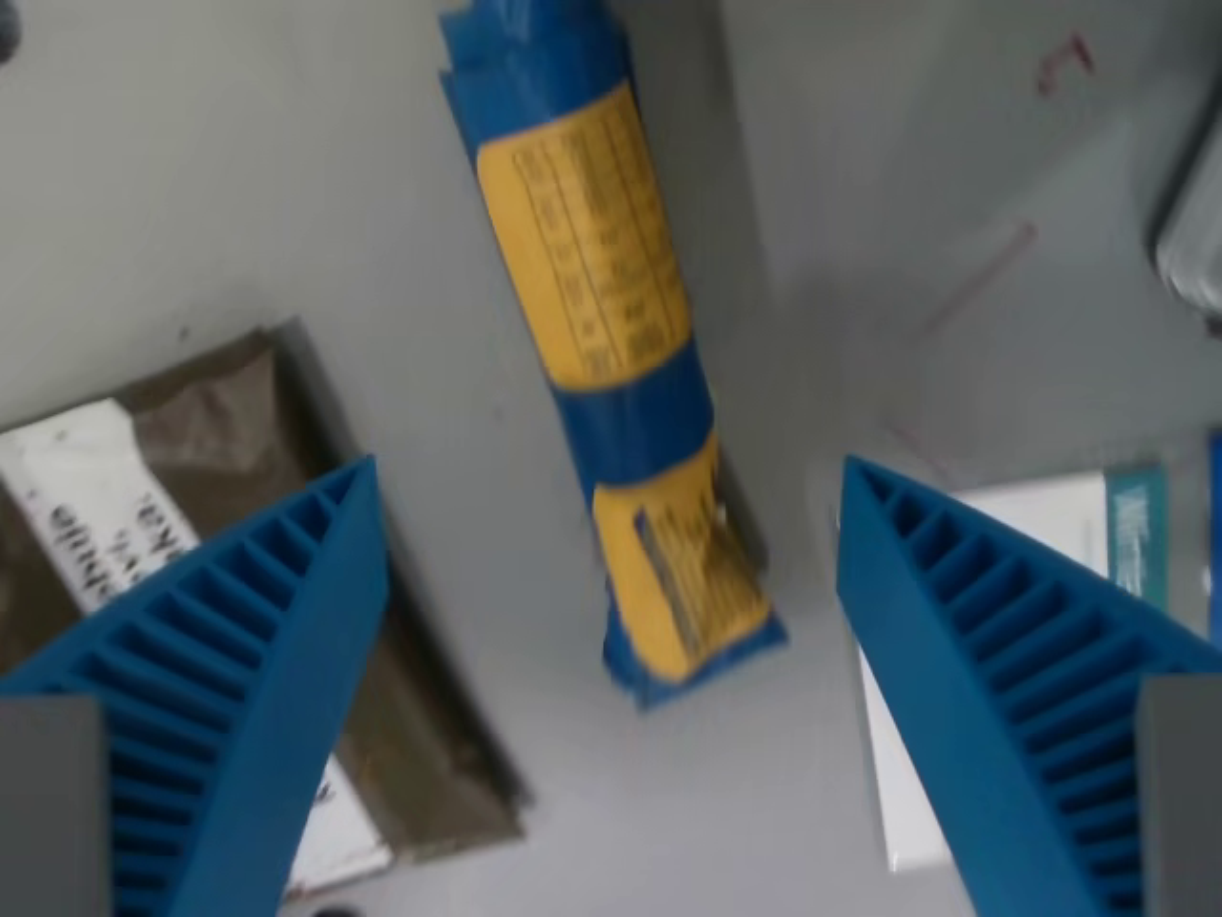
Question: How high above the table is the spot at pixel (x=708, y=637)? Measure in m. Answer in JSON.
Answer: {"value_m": 0.029}

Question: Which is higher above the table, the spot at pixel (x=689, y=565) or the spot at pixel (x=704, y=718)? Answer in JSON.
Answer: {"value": "spot at pixel (x=689, y=565)"}

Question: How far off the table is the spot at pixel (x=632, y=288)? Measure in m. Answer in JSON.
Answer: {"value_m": 0.032}

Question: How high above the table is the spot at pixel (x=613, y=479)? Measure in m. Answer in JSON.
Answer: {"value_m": 0.032}

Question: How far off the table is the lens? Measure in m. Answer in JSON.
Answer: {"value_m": 0.246}

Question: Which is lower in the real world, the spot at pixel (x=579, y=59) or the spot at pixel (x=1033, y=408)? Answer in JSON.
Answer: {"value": "spot at pixel (x=1033, y=408)"}

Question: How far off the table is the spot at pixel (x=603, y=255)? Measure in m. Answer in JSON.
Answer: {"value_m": 0.033}

